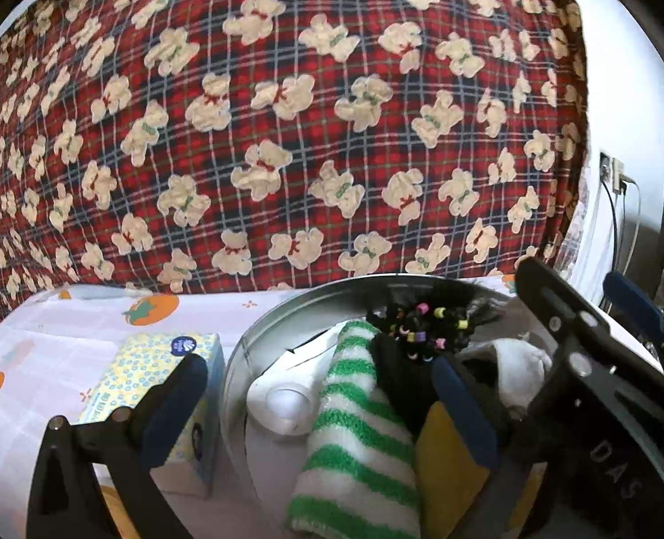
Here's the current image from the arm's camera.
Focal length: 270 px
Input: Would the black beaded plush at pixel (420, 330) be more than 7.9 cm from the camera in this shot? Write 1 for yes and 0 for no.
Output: 1
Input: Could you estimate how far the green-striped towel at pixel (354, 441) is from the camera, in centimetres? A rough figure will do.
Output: 11 cm
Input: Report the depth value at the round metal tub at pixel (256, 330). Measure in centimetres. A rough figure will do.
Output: 20 cm
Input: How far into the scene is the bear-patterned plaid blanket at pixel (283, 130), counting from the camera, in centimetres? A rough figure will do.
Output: 29 cm
